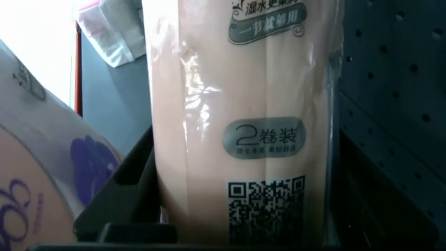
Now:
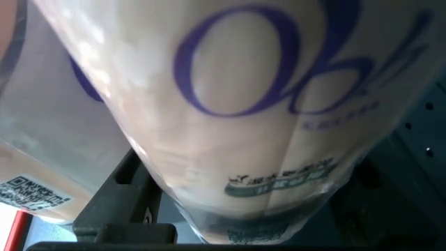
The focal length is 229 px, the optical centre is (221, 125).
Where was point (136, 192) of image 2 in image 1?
on the gripper
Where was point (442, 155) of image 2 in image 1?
[416, 195]
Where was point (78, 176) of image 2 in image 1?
out of view
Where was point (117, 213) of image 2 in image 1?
on the gripper
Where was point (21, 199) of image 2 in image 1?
out of view
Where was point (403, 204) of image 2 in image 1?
on the gripper
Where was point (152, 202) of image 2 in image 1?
on the gripper
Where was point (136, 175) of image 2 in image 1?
on the gripper
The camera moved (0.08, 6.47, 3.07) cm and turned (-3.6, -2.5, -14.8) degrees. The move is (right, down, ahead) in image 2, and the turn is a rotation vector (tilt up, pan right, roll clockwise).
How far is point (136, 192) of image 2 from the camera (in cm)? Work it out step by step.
Same point in image 1: it moves with the camera, so can't triangulate
Depth ~ 7.9 cm
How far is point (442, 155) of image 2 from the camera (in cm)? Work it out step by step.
Same point in image 1: (416, 195)
Lens distortion: small
Corrected for the turn = (416, 195) rotated by (3.6, 2.5, 14.8) degrees = (406, 231)
Disparity in y = 231 - 155 = 76 px
Pixels from centre = 231 - 125 = 106 px
Depth = (focal length * move down - pixels from centre * move ahead) / disparity = (229 * 6.47 - 106 * 3.07) / 76 = (1481.63 - 325.42) / 76 = 1156.21 / 76 = 15.2 cm
